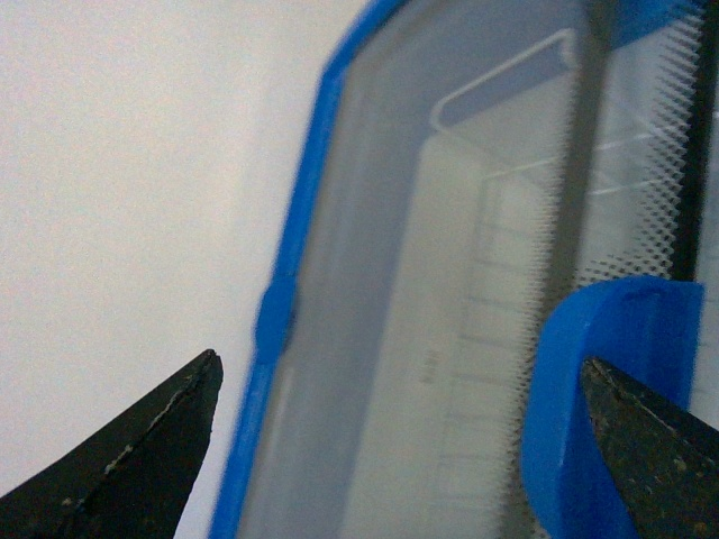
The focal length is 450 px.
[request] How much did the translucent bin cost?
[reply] Can't tell from the photo
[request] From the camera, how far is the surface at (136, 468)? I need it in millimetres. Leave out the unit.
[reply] 69
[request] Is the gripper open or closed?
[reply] The gripper is open, with its two fingers well apart.
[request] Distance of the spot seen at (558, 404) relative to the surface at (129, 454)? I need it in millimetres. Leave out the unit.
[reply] 88
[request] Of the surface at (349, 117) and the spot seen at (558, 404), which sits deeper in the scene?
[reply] surface at (349, 117)
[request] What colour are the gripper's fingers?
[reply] Black
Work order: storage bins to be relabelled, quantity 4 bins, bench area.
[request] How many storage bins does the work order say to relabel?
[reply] The work order says to relabel 4 bins.
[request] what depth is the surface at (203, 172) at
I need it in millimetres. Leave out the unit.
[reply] 417
